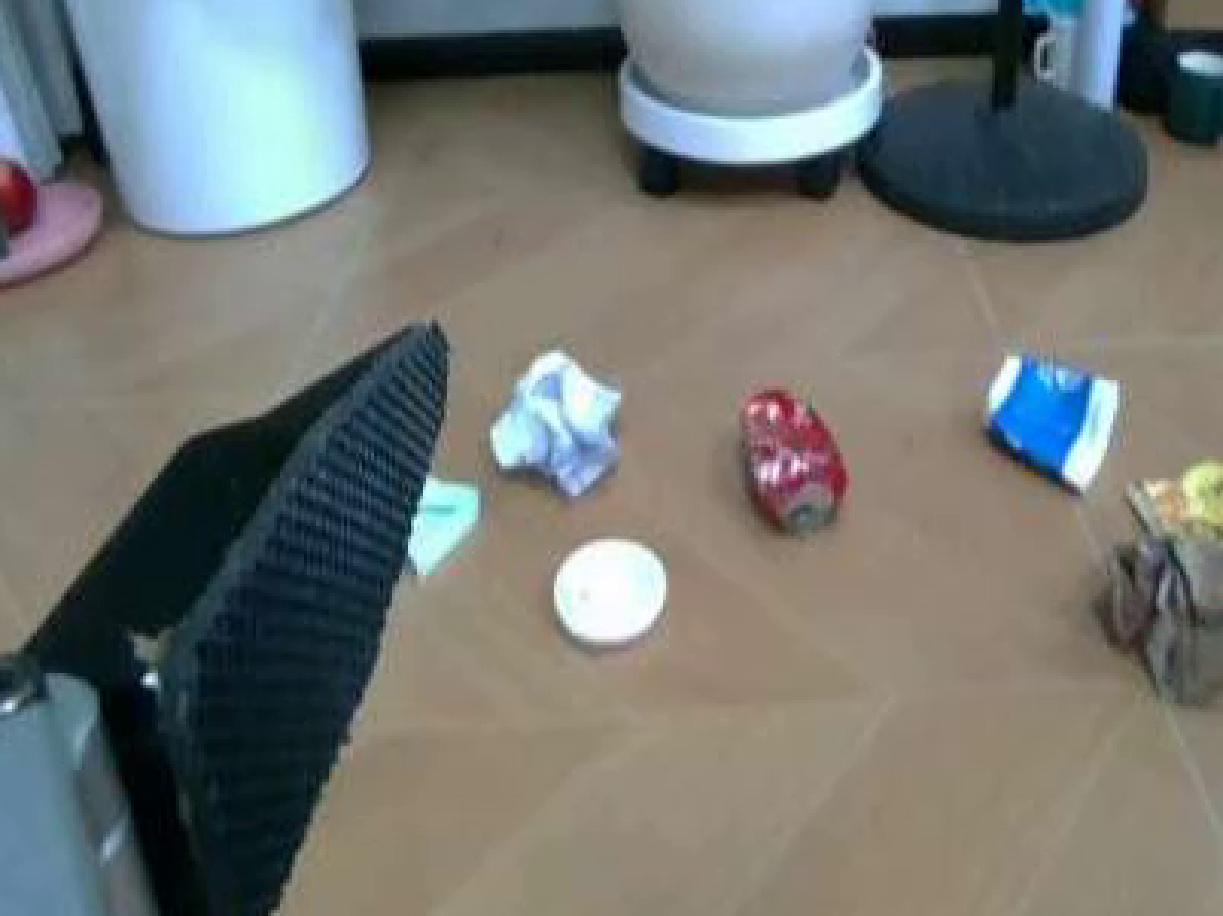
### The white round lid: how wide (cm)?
Approximately 9.0 centimetres.

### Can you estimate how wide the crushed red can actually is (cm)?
roughly 8.6 centimetres

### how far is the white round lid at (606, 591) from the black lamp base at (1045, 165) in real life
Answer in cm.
Around 81.8 centimetres.

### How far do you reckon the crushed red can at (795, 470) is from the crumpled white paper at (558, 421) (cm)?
Straight line: 22.1 centimetres.

